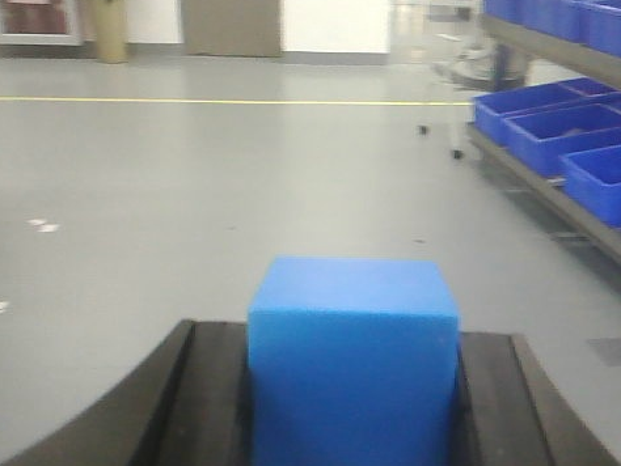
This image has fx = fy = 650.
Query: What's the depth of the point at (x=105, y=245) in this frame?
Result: 2.32 m.
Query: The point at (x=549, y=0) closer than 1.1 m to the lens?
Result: No.
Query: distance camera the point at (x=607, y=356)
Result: 1.78 m.
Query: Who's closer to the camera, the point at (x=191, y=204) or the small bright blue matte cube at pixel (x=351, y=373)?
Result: The small bright blue matte cube at pixel (x=351, y=373).
